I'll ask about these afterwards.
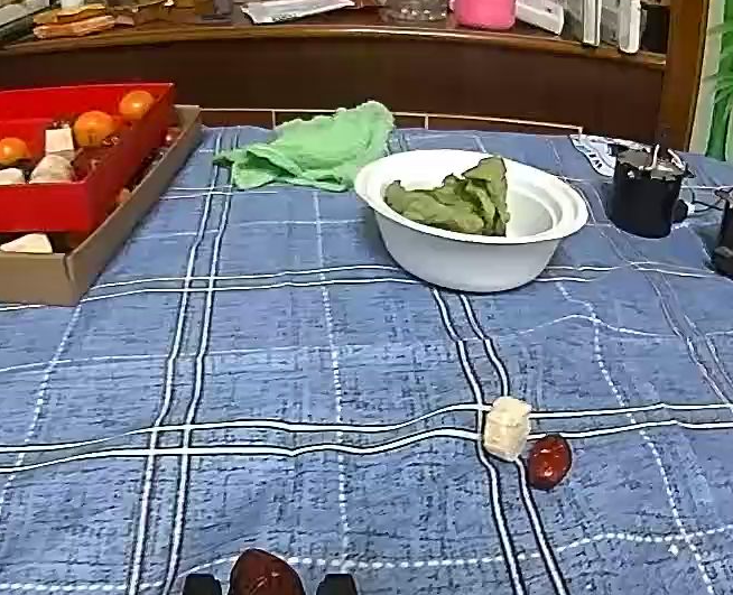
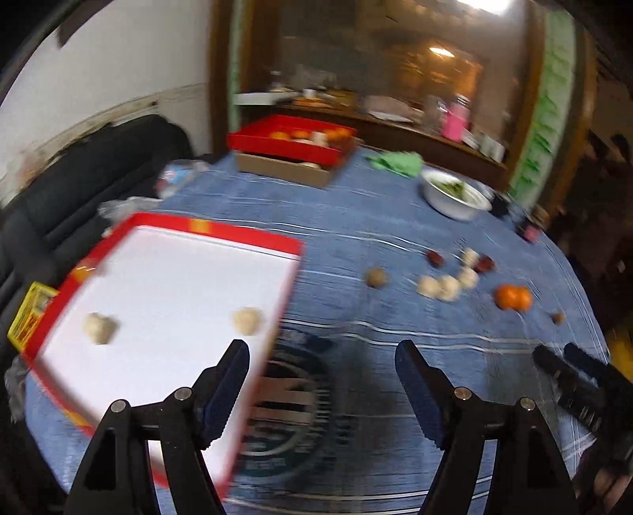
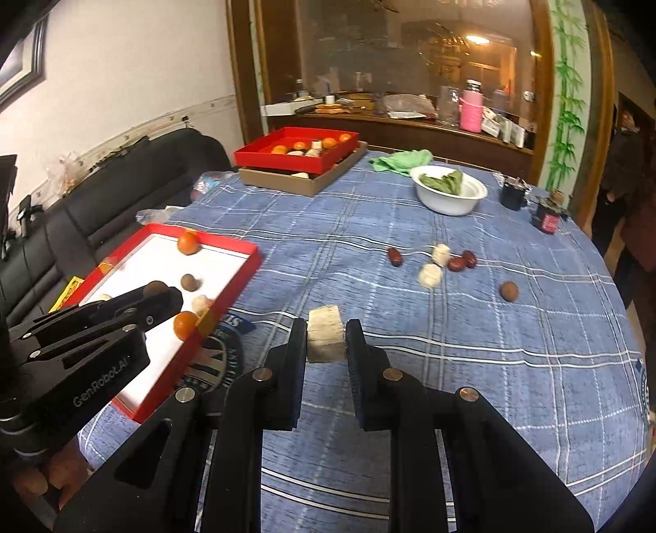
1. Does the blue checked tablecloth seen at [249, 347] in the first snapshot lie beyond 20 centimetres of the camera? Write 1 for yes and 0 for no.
1
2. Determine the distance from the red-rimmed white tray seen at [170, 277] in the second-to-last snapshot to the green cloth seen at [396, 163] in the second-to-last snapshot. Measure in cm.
55.5 centimetres
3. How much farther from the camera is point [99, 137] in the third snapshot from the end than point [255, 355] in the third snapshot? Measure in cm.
28.7 centimetres
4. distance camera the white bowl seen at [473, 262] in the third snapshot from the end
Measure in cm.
41.4 centimetres
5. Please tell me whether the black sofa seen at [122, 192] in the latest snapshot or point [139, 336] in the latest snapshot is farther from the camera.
the black sofa seen at [122, 192] in the latest snapshot
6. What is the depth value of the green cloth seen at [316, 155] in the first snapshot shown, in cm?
58.6 centimetres
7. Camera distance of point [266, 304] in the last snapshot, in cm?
28.6 centimetres
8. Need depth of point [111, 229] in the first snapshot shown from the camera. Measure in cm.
46.0 centimetres
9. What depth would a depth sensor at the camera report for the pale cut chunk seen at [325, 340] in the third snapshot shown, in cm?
10.9 centimetres
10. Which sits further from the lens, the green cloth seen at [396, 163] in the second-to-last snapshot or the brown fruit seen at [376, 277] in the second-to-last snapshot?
the green cloth
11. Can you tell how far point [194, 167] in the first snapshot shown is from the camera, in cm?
61.6 centimetres
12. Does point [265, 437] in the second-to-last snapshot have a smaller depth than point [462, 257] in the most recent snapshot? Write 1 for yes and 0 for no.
1
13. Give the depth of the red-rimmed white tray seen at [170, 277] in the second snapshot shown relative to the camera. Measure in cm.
24.1 centimetres
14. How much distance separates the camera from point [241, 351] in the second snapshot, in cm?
10.1 centimetres
